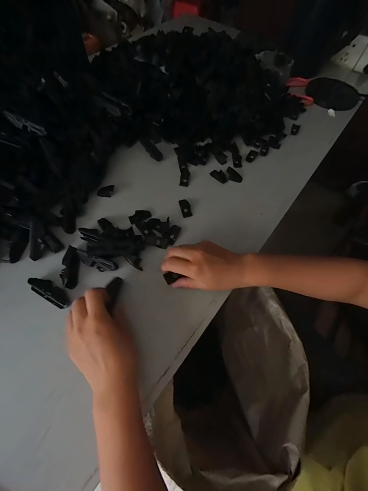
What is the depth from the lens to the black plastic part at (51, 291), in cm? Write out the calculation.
Edge pixels: (29, 278), (69, 305)
Physical span parallel to the image plane: about 7.5 cm
Span in the image = sqrt((69 - 29)^2 + (305 - 278)^2) = 48 px
Focal length: about 210 px
Distance from the camera = focal length * physical span / span in the image = 210 * 7.5 / 48 = 32.8 cm
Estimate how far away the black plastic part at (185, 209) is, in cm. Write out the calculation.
Edge pixels: (183, 199), (188, 217)
Physical span parallel to the image plane: about 3.7 cm
Span in the image = sqrt((188 - 183)^2 + (217 - 199)^2) = 19 px
Distance from the camera = focal length * physical span / span in the image = 210 * 3.7 / 19 = 40.9 cm
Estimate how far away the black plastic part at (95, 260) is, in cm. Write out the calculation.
Edge pixels: (77, 252), (118, 268)
Physical span parallel to the image plane: about 7.3 cm
Span in the image = sqrt((118 - 77)^2 + (268 - 252)^2) = 44 px
Distance from the camera = focal length * physical span / span in the image = 210 * 7.3 / 44 = 34.8 cm
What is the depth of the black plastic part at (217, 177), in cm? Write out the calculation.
Edge pixels: (213, 170), (227, 182)
Physical span parallel to the image plane: about 3.9 cm
Span in the image = sqrt((227 - 213)^2 + (182 - 170)^2) = 18 px
Distance from the camera = focal length * physical span / span in the image = 210 * 3.9 / 18 = 45.5 cm
